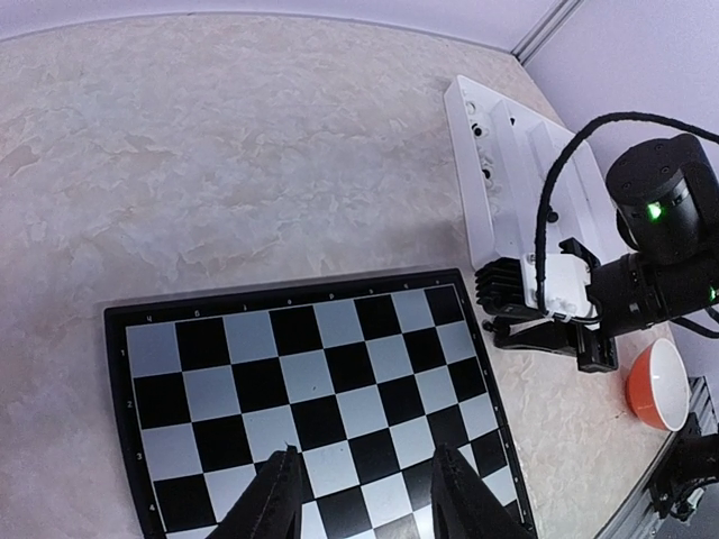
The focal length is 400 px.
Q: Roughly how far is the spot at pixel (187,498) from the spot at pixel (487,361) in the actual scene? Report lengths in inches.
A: About 9.8in
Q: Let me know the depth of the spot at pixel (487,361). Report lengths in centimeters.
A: About 31.5cm
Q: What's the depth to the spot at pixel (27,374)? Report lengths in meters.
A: About 0.189m
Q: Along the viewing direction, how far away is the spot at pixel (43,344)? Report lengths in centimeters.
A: About 20.1cm
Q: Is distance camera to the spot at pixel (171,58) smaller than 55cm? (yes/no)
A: Yes
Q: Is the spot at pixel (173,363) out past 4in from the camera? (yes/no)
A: Yes
